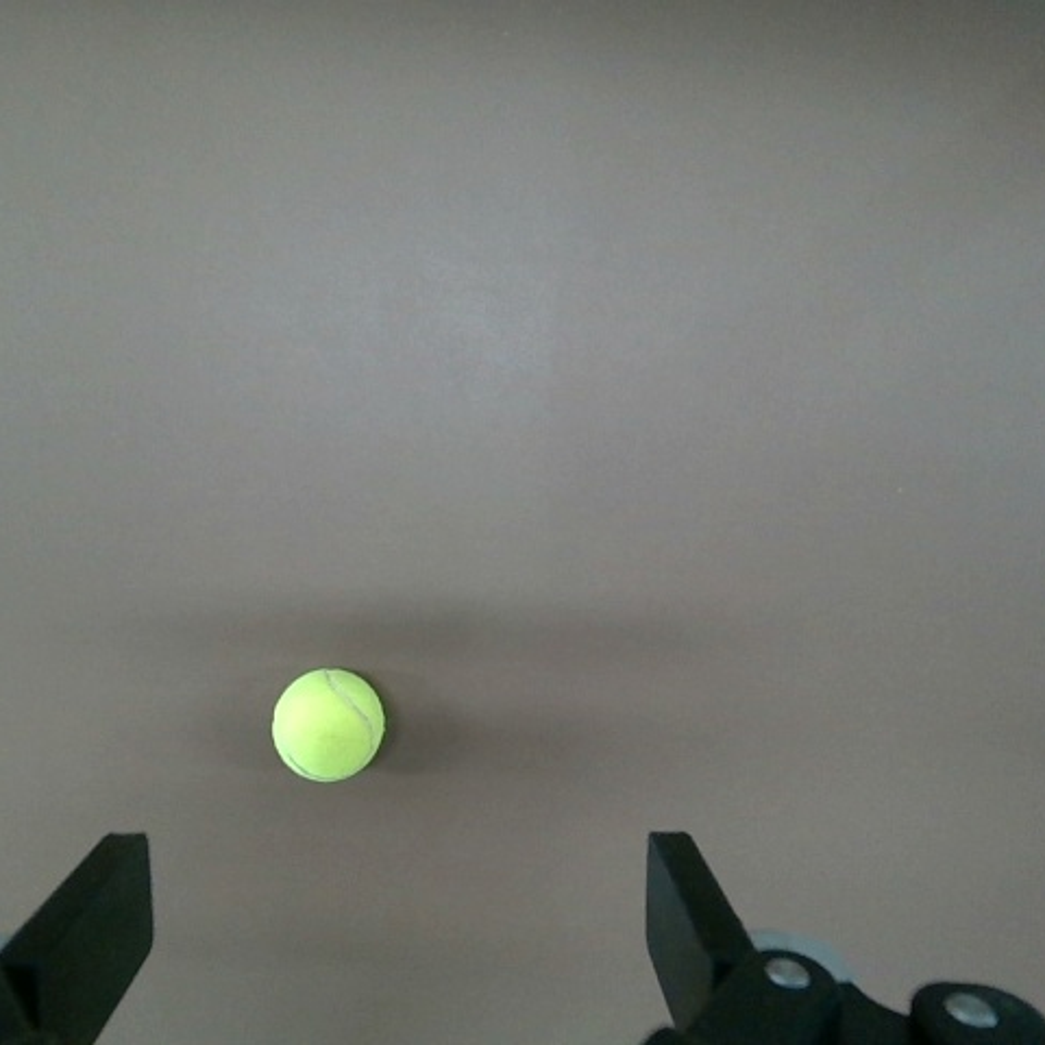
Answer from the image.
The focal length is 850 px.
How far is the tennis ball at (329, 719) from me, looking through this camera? 50.8 centimetres
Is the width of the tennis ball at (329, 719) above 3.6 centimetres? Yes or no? Yes
